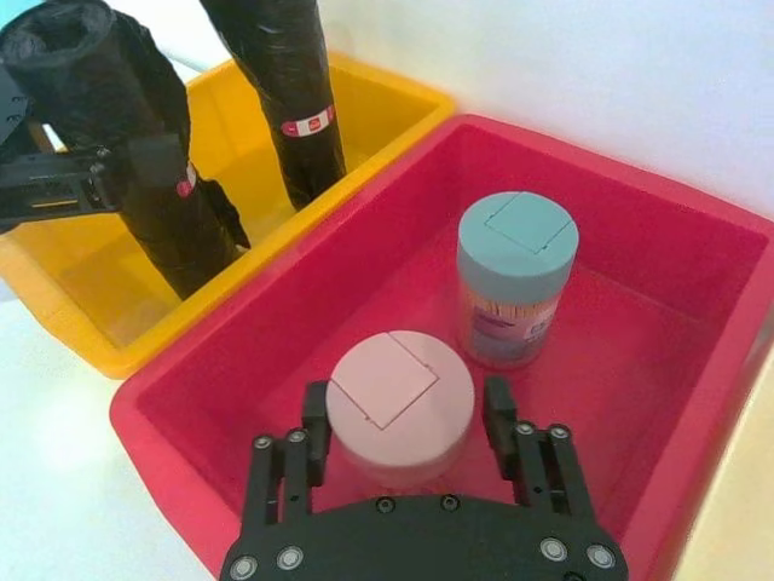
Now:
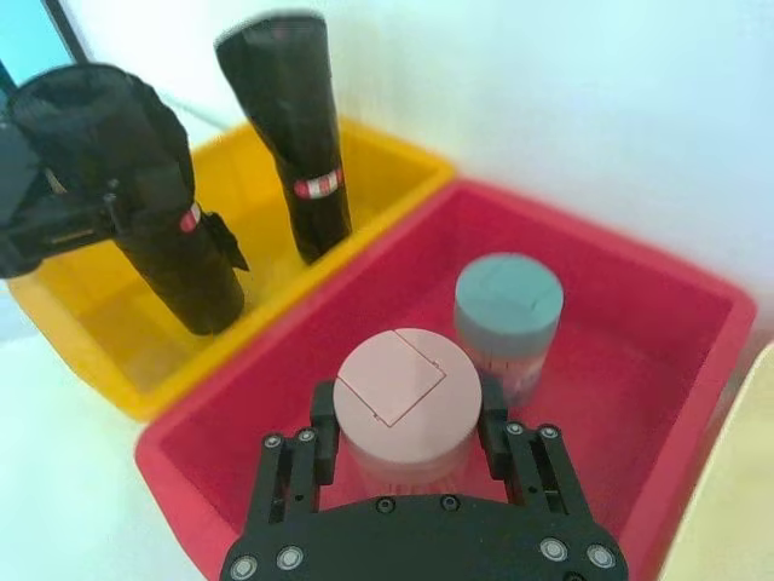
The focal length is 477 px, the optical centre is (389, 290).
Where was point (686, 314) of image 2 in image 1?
[713, 255]
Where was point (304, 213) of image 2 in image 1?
[293, 155]
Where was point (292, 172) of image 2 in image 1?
[278, 109]
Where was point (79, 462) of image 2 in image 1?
[64, 424]
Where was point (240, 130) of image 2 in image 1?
[221, 64]
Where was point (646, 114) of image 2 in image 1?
[676, 24]
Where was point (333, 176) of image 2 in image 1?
[323, 113]
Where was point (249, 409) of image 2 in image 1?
[236, 365]
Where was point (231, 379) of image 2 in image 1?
[213, 332]
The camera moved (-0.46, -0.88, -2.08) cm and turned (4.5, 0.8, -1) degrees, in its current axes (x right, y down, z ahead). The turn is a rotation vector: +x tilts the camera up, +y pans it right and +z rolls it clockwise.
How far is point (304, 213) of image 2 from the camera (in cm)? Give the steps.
In image 1: (293, 155)
Lens distortion: small
With the camera's turn undone = (293, 155) rotated by (-4.5, -0.8, 1) degrees = (290, 193)
Shift in y = 193 − 213 = -20 px
Pixels from centre = 193 − 290 = -97 px
Depth = (focal length × move down − pixels from centre × move ahead) ÷ shift = (477 × (-0.88) − (-97) × (-2.08)) ÷ (-20) = (-419.76 − 201.76) ÷ (-20) = -621.52 ÷ (-20) = 31.1 cm
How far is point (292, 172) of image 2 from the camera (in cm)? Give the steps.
In image 1: (278, 109)
Lens distortion: small
With the camera's turn undone = (278, 109) rotated by (-4.5, -0.8, 1) degrees = (277, 148)
Shift in y = 148 − 172 = -24 px
Pixels from centre = 148 − 290 = -142 px
Depth = (focal length × move down − pixels from centre × move ahead) ÷ shift = (477 × (-0.88) − (-142) × (-2.08)) ÷ (-24) = (-419.76 − 295.36) ÷ (-24) = -715.12 ÷ (-24) = 29.8 cm
